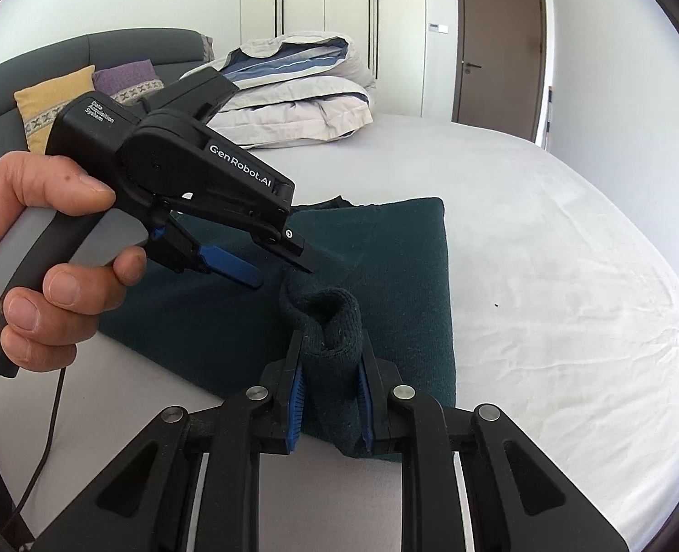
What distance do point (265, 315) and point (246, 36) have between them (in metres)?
2.568

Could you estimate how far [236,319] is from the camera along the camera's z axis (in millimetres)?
198

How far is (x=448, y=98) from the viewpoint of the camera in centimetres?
211.9

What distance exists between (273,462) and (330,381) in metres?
0.100

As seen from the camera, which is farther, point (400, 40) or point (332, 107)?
point (400, 40)

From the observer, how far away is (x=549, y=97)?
175.4 cm

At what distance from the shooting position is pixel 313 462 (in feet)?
0.489

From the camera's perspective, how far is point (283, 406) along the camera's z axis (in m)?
0.074

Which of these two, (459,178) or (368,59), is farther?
(368,59)

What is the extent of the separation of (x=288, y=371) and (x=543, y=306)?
28.3cm

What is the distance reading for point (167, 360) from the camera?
183mm

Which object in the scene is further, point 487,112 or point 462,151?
point 487,112

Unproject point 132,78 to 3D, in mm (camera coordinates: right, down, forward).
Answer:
(-902, -842, 724)

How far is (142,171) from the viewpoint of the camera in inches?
4.20

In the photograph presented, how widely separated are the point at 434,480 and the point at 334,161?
59.2 centimetres

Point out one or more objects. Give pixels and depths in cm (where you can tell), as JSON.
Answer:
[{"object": "brown door", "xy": [496, 49], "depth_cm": 162.2}, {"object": "sweater", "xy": [400, 264]}, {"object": "sleeve", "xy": [332, 332]}]

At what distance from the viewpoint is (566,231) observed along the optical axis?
367mm

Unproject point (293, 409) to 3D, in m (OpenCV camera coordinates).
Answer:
(-0.014, 0.041, 0.078)
